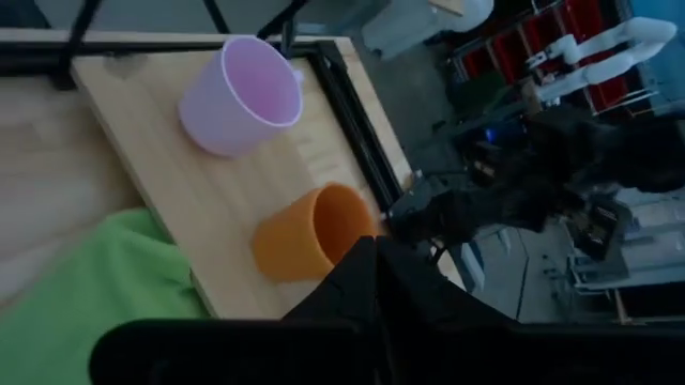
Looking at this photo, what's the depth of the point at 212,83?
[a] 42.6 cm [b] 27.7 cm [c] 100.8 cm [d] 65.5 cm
b
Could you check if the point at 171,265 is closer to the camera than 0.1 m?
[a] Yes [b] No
b
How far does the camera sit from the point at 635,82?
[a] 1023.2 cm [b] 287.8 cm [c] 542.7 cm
b
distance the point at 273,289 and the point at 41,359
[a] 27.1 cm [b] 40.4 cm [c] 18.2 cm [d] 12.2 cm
c
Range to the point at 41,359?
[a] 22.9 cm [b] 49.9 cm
a
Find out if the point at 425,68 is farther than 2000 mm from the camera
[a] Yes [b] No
a
